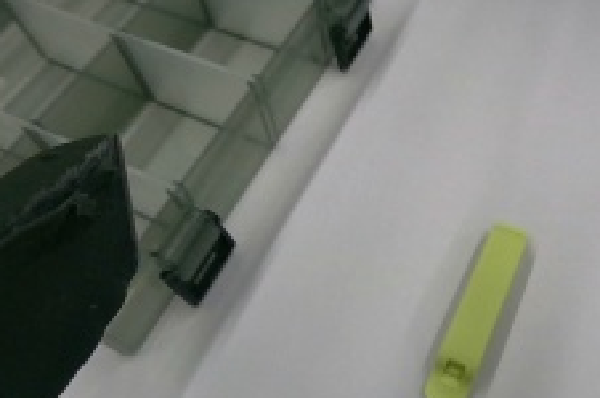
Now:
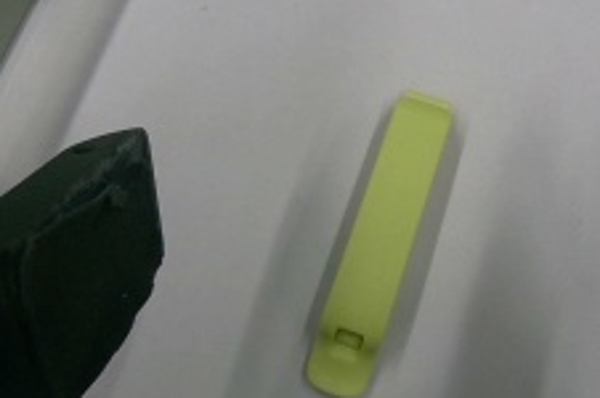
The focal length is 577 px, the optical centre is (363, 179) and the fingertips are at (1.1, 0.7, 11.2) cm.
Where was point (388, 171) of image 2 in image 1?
[485, 266]
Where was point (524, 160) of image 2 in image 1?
[576, 272]
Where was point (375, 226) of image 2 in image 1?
[476, 298]
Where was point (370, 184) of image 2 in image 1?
[472, 276]
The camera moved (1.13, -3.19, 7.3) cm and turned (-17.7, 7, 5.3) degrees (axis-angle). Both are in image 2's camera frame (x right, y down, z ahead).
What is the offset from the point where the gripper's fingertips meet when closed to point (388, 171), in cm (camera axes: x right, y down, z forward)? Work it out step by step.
In image 1: (485, 266)
Lens distortion: small
Without the rotation = (485, 266) rotated by (17.7, -7, -5.3) degrees = (412, 78)
Shift in y = 78 − 171 = -93 px
Pixels from centre = 78 − 179 = -101 px
Depth = (focal length × move down − pixels from centre × move ahead) / shift = (577 × (-3.19) − (-101) × 7.3) / (-93) = (-1840.63 − (-737.3)) / (-93) = -1103.33 / (-93) = 11.9 cm
Right of the camera = (x − centre x) × depth / focal length = (388 − 363) × 11.9 / 577 = 0.5 cm
Down from the camera = (y − centre y) × depth / focal length = (171 − 179) × 11.9 / 577 = -0.2 cm
Offset = (right, down, depth) − fingertips = (0.5, -0.2, 11.9) − (1.1, 0.7, 11.2) = (-0.6, -0.9, 0.7) cm
If I closed now, would that point be between the fingertips? maybe
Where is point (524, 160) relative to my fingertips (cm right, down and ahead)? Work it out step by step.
In image 1: (576, 272)
Lens distortion: small
Without the rotation = (576, 272) rotated by (17.7, -7, -5.3) degrees = (498, 76)
Shift in y = 76 − 160 = -84 px
Pixels from centre = 76 − 179 = -103 px
Depth = (focal length × move down − pixels from centre × move ahead) / shift = (577 × (-3.19) − (-103) × 7.3) / (-84) = (-1840.63 − (-751.9)) / (-84) = -1088.73 / (-84) = 13.0 cm
Right of the camera = (x − centre x) × depth / focal length = (524 − 363) × 13.0 / 577 = 3.6 cm
Down from the camera = (y − centre y) × depth / focal length = (160 − 179) × 13.0 / 577 = -0.4 cm
Offset = (right, down, depth) − fingertips = (3.6, -0.4, 13.0) − (1.1, 0.7, 11.2) = (2.5, -1.1, 1.8) cm
If I closed now, would that point be between the fingertips? no
